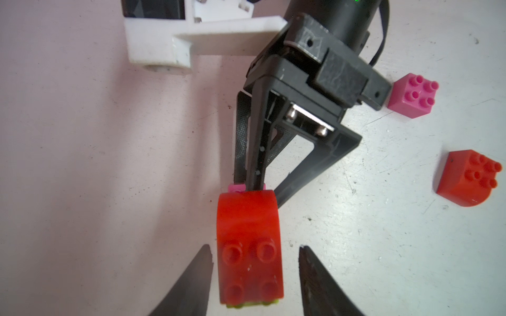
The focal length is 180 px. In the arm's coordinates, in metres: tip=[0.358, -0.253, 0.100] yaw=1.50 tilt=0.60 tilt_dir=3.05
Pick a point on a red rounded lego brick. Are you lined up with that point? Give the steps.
Red rounded lego brick: pixel (457, 188)
Where the gripper would land if it went straight down: (253, 255)
Error right in the image: about 0.205 m
Error up in the image: about 0.031 m
Image right, in the arm's axes = (cos(yaw), sin(yaw)) = (cos(1.50), sin(1.50)) = (0.071, 0.997)
Image up, in the arm's axes = (-sin(yaw), cos(yaw)) = (-0.997, 0.071)
Move = error right * image right + error up * image up = 0.205 * (0.071, 0.997) + 0.031 * (-0.997, 0.071) = (-0.016, 0.207) m
New position = tip + move = (0.358, -0.253) + (-0.016, 0.207) = (0.342, -0.046) m
Length of the move = sqrt((-0.016)^2 + 0.207^2) = 0.208 m
Lined up (within 0.02 m)? 0.208 >= 0.02, so no
